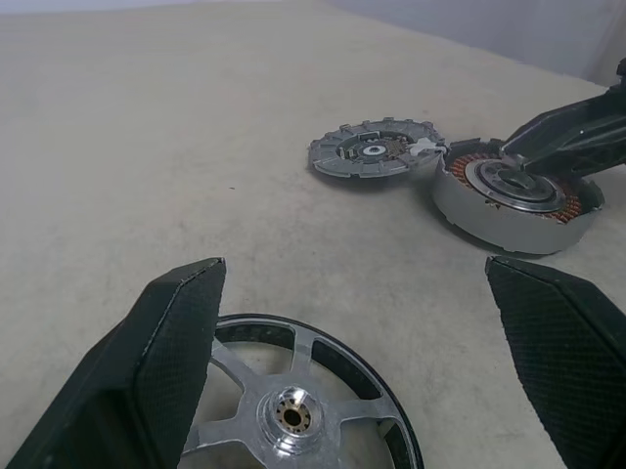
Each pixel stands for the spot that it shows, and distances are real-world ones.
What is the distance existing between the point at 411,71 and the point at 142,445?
459 mm

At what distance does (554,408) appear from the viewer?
73 millimetres

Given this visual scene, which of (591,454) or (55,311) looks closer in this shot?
(591,454)

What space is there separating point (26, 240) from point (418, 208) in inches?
8.27

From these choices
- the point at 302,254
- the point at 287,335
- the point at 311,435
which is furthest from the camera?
the point at 302,254

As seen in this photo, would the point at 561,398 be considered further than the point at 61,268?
No

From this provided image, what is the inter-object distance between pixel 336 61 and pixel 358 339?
1.233 ft

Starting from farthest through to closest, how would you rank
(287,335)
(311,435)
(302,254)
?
1. (302,254)
2. (287,335)
3. (311,435)

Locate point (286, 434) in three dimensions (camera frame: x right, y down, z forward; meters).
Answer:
(-0.007, 0.051, 0.100)

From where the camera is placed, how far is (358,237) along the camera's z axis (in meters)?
0.21

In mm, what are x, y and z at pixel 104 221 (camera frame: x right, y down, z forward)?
(-108, -8, 202)

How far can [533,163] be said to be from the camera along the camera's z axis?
20.8 centimetres

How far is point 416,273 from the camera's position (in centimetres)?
19.6

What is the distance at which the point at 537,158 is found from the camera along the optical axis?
20.6 centimetres

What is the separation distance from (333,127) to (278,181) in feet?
0.30

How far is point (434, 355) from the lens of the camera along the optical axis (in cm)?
15.9

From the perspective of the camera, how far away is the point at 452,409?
5.52 inches

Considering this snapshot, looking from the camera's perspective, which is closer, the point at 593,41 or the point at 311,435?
the point at 311,435

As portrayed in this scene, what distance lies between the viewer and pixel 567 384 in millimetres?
70

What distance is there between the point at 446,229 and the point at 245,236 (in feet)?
0.38

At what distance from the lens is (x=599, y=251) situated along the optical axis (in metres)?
0.22

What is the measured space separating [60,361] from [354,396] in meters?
0.11

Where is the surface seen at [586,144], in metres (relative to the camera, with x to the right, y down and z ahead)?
(0.137, -0.046, 0.192)
